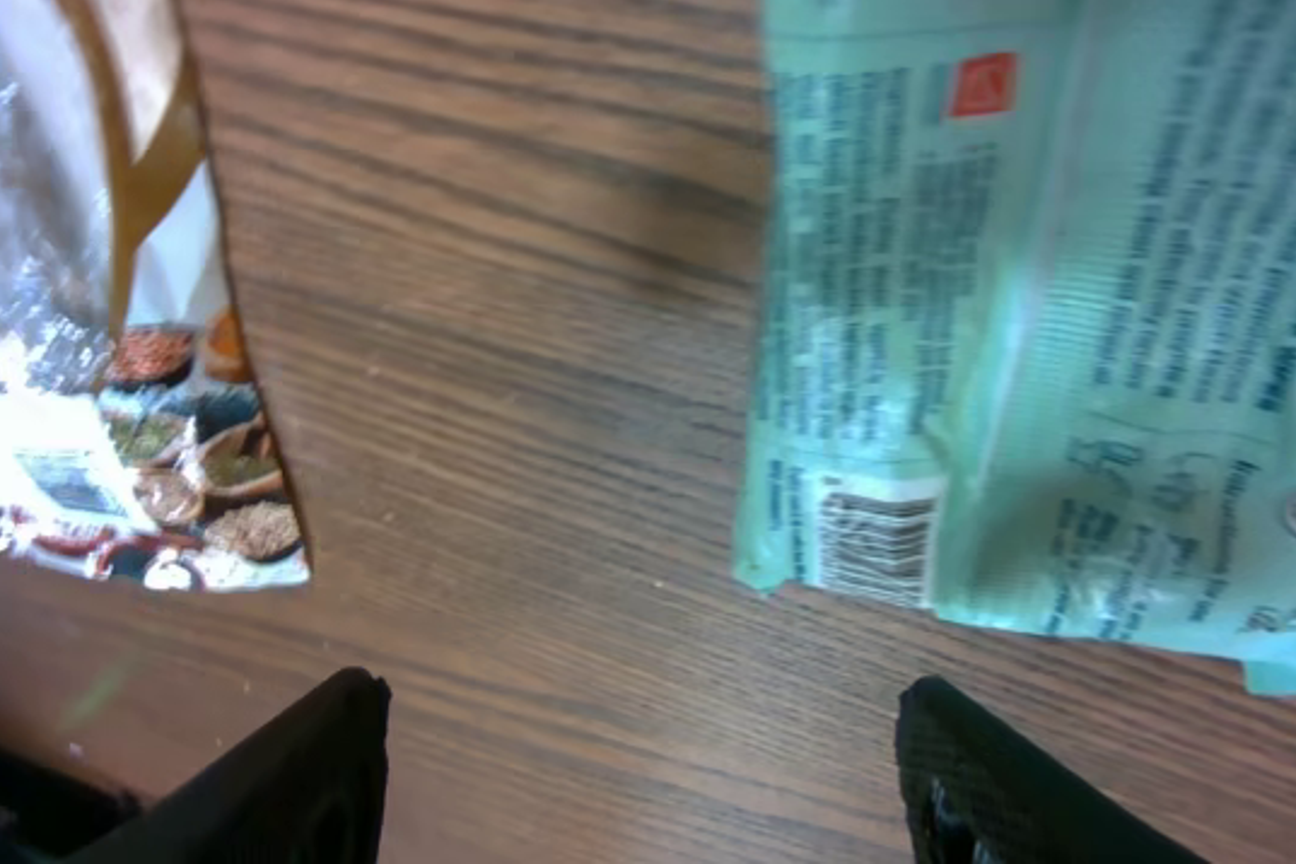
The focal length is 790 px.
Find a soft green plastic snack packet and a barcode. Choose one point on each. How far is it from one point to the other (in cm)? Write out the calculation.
Soft green plastic snack packet: at (1094, 442), depth: about 8.2 cm
Barcode: at (874, 529), depth: about 9.7 cm
Offset in the image plane: about 2.2 cm
Depth offset = 9.7 - 8.2 = 1.5 cm
Total distance = sqrt(offset in the image plane^2 + depth offset^2) = sqrt(2.2^2 + 1.5^2) = 2.7 cm
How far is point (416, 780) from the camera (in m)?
0.235
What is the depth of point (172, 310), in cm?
13.4
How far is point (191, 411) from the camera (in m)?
0.146
